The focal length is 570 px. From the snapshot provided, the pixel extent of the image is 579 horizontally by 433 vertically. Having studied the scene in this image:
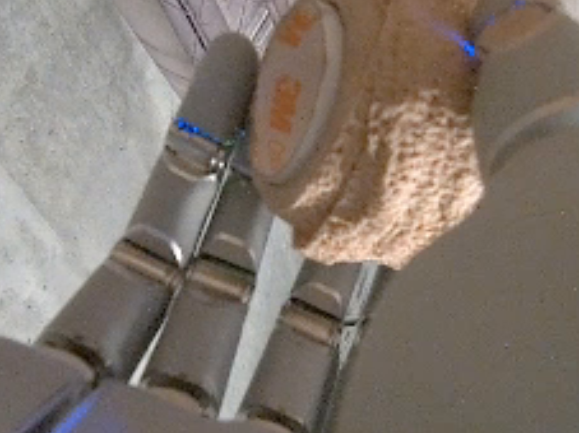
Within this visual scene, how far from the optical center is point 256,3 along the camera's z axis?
0.64 meters

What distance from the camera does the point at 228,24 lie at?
0.66 m

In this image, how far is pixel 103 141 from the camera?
27.59 inches

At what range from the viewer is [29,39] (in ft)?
1.99

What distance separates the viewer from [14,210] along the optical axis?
0.53 m

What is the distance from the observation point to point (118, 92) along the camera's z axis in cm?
75.2

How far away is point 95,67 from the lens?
711 millimetres

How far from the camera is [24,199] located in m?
0.55

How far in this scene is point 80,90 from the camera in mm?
674
